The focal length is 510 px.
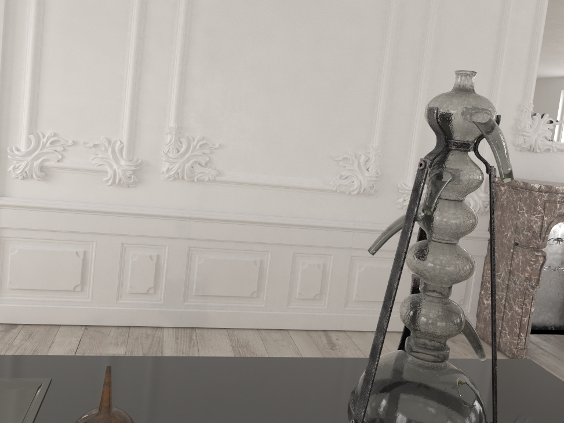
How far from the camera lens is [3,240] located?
321 centimetres

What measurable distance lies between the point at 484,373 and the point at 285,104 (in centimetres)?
249

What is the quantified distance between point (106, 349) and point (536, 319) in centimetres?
340

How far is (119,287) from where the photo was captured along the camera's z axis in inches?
135

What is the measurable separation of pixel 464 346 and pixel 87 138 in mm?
2995

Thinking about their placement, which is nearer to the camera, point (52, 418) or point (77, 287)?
point (52, 418)

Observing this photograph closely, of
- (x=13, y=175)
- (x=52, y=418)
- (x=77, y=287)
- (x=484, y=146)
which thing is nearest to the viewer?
(x=52, y=418)

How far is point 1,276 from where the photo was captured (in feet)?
10.7

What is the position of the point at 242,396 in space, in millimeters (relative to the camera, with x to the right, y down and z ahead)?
(-80, 365, 1047)

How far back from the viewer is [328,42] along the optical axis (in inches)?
135

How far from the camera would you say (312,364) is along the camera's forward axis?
1.22 meters

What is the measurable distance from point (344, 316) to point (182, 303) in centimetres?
117

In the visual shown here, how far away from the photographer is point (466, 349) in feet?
12.3

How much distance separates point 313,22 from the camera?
3.39 m

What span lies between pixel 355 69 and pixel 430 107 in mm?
2890

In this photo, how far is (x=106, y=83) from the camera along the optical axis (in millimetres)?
3173

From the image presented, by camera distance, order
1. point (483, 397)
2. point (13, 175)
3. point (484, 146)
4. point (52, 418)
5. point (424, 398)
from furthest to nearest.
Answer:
point (484, 146) > point (13, 175) > point (483, 397) > point (52, 418) > point (424, 398)

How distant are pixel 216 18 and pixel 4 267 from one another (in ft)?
6.82

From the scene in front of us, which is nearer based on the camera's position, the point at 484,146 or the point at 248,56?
the point at 248,56

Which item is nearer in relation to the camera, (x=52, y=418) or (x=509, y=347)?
(x=52, y=418)

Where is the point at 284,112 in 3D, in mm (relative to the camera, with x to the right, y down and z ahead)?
(16, -674, 3458)

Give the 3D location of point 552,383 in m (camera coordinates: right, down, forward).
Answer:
(0.65, 0.41, 1.27)

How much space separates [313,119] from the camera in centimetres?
351
